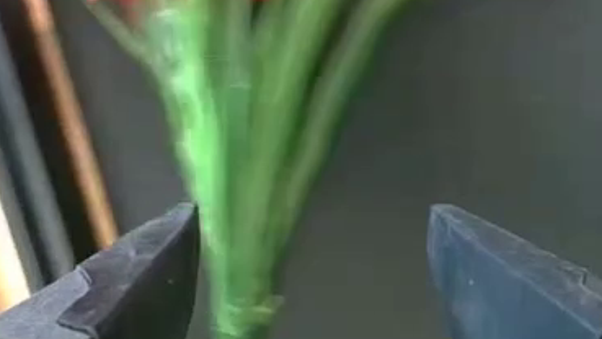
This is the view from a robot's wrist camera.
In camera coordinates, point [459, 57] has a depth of 16.1 cm.
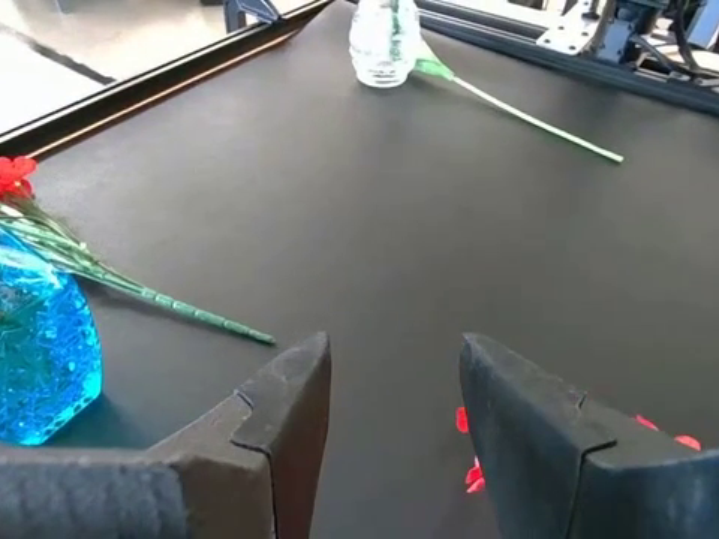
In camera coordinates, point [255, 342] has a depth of 29.8 cm.
